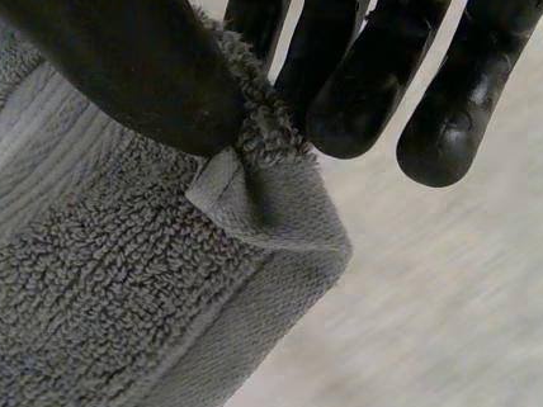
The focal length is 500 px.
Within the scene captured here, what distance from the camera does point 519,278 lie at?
1.606 feet

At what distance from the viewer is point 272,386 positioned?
552 mm

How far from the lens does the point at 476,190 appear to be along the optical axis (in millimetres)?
499

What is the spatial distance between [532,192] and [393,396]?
0.250 m

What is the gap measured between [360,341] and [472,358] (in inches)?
4.39

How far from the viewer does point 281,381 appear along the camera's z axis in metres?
0.549

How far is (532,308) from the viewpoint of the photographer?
0.486 m

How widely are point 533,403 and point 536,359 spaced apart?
0.142 ft

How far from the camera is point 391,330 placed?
52.0 cm

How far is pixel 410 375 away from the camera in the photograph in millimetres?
515

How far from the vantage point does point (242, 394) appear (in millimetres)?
562

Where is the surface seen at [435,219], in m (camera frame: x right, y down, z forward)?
(0.168, 0.017, 0.509)

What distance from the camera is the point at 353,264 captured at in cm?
53.0

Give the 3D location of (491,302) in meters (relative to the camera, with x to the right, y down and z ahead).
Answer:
(0.219, 0.098, 0.496)

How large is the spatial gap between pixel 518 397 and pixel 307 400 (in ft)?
0.693

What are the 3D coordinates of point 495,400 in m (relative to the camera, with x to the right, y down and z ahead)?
(0.222, 0.195, 0.495)

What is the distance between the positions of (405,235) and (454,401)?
174 mm

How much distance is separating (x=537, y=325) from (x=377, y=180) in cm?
21.0
